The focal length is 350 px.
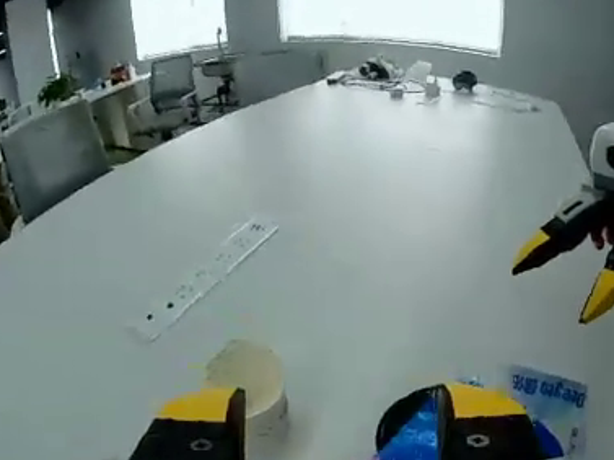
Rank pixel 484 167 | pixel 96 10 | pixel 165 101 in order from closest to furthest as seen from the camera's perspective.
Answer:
1. pixel 484 167
2. pixel 165 101
3. pixel 96 10

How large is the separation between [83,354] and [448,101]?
1.374m

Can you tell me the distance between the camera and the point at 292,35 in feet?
8.314

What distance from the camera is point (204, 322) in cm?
40.2

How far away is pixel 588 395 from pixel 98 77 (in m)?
6.042

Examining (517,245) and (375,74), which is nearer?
(517,245)

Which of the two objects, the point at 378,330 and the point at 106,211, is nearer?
the point at 378,330

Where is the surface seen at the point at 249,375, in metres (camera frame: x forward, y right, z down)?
(0.257, -0.048, 0.116)

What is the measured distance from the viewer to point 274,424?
25.3 cm

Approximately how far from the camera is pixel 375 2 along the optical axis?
2055 millimetres

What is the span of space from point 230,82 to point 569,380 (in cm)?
311.3

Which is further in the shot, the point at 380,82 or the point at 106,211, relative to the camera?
the point at 380,82

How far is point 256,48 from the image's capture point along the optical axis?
9.046 feet

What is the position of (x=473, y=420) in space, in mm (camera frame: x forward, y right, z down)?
(69, 41, 48)

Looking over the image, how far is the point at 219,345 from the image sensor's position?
37.2cm

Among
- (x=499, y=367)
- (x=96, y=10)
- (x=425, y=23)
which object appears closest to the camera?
(x=499, y=367)

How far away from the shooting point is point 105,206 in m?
0.680

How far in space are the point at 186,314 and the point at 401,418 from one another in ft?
0.937

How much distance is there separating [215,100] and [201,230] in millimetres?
2715

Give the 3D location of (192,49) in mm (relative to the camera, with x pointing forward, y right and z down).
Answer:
(3169, -1255, -1906)

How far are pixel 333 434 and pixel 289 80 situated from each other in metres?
2.716

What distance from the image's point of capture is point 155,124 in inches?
106.06

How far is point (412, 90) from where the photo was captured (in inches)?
53.09
